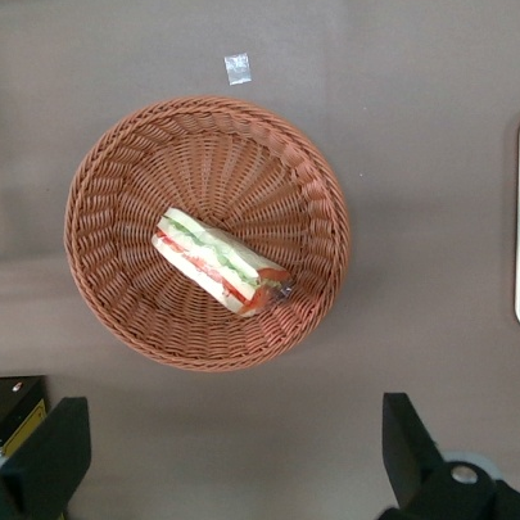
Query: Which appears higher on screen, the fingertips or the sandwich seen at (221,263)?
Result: The sandwich seen at (221,263) is higher in the shot.
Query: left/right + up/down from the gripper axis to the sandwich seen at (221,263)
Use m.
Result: It's 0.032m to the left and 0.041m down in the gripper's frame.
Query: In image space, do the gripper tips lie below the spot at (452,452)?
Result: Nope.
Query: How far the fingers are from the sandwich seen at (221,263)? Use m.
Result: 0.312m in a straight line.
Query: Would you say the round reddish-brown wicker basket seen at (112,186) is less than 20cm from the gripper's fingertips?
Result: nope
